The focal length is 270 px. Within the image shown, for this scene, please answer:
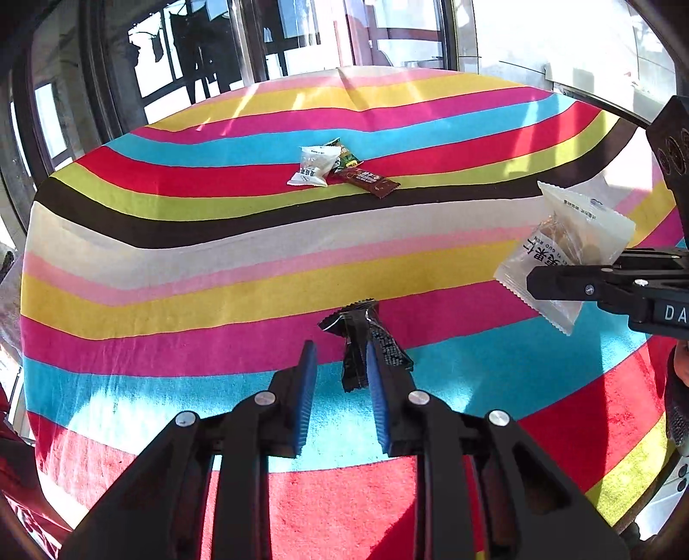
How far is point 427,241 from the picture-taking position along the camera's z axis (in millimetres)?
231

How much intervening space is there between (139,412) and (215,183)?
1.038 feet

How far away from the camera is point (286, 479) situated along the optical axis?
0.355 ft

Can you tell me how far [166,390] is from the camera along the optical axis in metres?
0.148

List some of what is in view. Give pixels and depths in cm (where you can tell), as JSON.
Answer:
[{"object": "white packet", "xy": [311, 166], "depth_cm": 33.9}, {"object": "green packet", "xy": [344, 154]}, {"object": "brown bar", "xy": [366, 180], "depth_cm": 31.1}, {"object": "black snack packet", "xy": [364, 340]}, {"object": "striped tablecloth", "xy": [171, 280], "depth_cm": 23.7}]

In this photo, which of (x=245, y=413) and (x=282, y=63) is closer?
(x=245, y=413)

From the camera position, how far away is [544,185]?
109 mm

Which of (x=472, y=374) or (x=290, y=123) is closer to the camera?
(x=472, y=374)

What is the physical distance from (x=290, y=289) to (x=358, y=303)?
6.9 cm

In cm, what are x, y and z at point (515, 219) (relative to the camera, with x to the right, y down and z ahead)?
(19.1, -7.0, 24.5)

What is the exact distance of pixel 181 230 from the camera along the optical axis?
11.54 inches

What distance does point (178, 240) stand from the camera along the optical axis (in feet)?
0.935

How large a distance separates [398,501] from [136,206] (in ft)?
1.333

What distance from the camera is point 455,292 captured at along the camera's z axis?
0.603 ft

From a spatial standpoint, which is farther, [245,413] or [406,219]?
[406,219]

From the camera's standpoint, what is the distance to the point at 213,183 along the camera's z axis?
0.336 meters

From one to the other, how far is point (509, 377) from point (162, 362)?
244mm

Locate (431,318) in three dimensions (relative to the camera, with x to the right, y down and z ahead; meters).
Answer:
(0.059, 0.024, 0.171)
